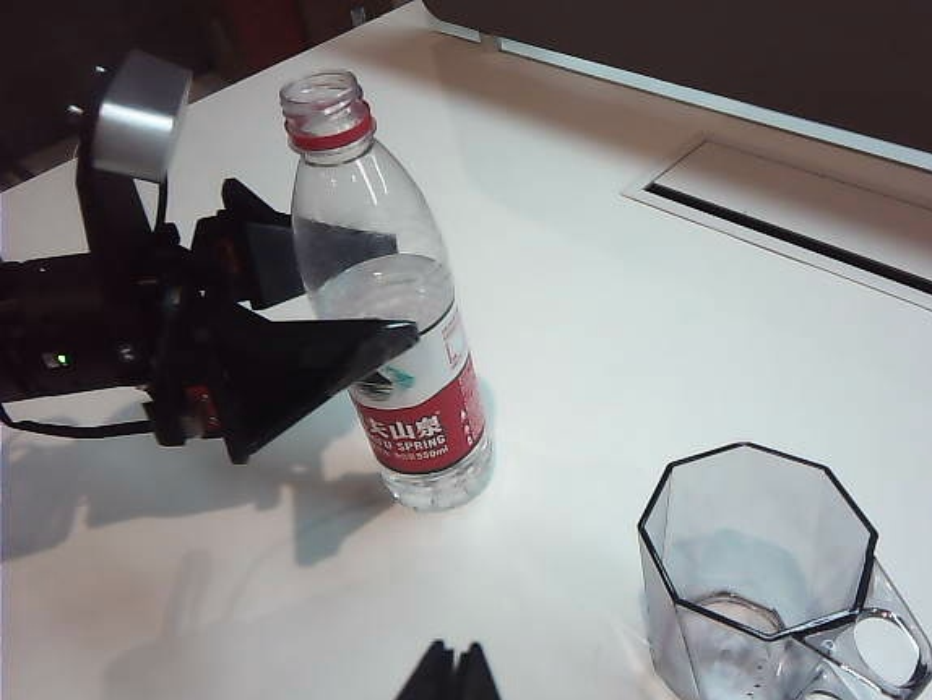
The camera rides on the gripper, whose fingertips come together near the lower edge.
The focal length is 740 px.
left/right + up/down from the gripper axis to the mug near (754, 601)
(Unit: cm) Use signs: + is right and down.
[11.3, 19.1]
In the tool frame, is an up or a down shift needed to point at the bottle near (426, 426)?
down
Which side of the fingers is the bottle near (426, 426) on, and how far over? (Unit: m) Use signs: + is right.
-0.044
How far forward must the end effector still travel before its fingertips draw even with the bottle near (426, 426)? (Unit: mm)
224
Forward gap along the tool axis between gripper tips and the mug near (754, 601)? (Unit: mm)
189
